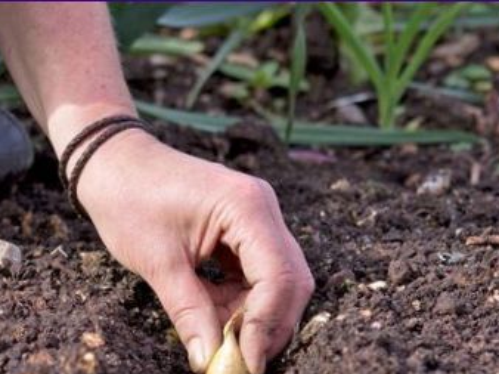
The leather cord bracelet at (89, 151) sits 115.3 cm from the camera.
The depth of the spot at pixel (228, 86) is 171.2 cm.
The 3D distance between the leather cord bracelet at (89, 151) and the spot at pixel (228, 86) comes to 58.4 cm.
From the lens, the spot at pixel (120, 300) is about 114.4 cm away.
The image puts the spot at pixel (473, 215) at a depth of 132.5 cm.
